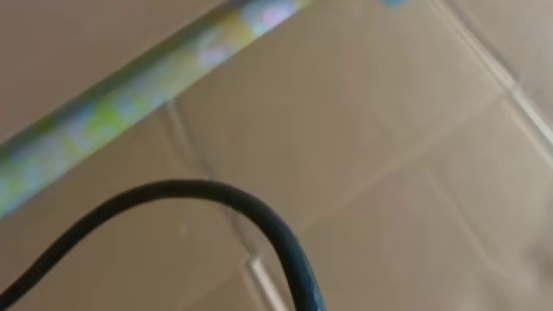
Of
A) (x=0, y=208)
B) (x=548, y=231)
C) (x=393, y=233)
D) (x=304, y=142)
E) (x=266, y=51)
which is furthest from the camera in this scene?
(x=0, y=208)

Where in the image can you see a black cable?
(283,252)

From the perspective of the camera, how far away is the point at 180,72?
639 mm

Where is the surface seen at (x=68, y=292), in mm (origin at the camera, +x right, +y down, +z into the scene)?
(-212, 142, 602)

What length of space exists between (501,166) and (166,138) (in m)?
0.346

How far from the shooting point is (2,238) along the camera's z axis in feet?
2.139

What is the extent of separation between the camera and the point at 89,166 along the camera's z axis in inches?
25.42

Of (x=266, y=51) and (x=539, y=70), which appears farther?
(x=266, y=51)

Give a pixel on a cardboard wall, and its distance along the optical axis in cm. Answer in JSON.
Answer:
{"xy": [100, 32], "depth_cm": 55.9}

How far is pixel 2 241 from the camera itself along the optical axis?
2.136 ft

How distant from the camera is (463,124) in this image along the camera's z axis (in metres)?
0.517

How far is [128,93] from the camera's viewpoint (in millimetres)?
647

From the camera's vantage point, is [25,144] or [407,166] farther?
[25,144]

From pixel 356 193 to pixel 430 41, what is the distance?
0.560 feet

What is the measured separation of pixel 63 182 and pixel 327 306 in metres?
0.331

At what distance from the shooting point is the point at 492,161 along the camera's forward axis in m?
0.496

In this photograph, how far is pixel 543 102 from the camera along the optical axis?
500 millimetres

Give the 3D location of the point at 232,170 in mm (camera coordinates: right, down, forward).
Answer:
(-42, 16, 585)

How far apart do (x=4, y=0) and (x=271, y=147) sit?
0.260 meters
